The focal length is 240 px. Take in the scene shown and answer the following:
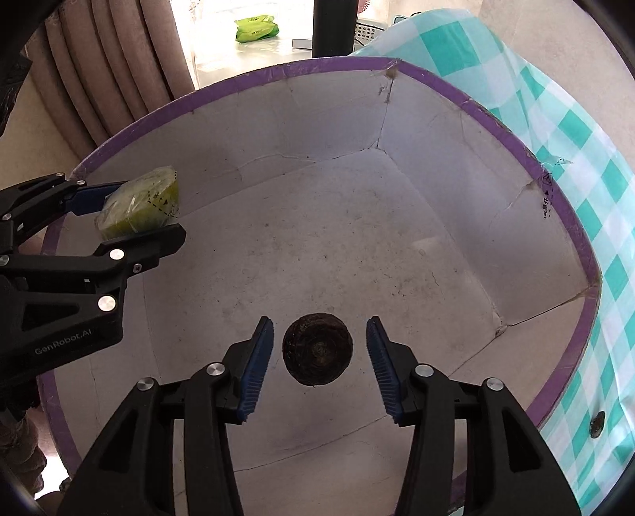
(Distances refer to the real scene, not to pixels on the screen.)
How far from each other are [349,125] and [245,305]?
199 millimetres

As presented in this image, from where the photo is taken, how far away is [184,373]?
0.537ft

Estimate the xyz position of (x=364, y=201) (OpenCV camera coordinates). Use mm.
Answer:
(43, -61, 230)

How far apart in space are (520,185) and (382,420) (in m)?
0.205

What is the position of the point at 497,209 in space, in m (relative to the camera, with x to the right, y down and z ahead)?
(0.146, -0.045, 0.159)

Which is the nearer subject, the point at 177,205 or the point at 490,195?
the point at 177,205

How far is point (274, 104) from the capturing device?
0.173 m

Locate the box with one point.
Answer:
(437, 85)

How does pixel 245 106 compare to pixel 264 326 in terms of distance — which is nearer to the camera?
pixel 264 326

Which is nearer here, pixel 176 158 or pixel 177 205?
pixel 177 205

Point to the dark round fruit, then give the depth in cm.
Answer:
(318, 349), 10.0 cm

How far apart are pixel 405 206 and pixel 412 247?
0.046 meters

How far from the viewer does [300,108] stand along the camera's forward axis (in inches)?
7.34

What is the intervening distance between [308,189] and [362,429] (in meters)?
0.219

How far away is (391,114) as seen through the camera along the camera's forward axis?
212mm

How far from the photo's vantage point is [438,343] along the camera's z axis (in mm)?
175

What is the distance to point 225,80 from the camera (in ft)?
0.451

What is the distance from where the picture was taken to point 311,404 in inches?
6.24

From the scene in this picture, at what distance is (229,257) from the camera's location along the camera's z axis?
0.207m
